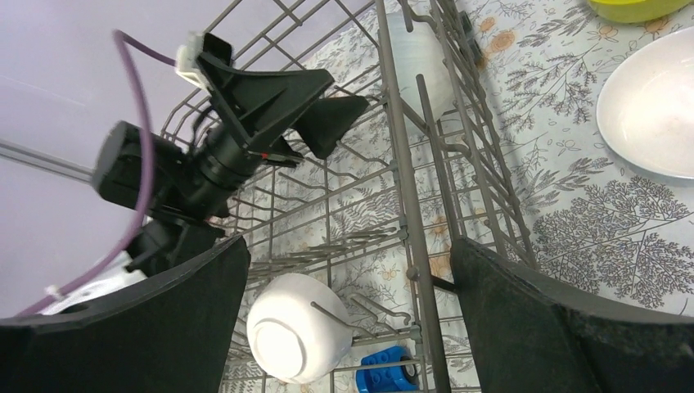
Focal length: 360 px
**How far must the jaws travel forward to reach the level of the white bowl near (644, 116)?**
Around 15.5 cm

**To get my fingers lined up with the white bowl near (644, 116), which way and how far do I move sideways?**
24.1 cm right

